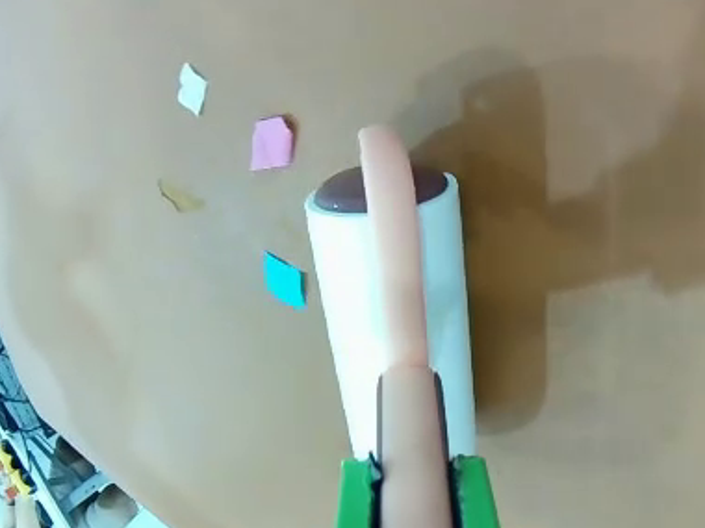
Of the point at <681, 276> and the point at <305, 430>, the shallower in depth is the point at <681, 276>.
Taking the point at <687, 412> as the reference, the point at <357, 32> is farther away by 35 millimeters.
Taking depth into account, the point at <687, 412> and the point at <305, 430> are 210 millimeters apart.
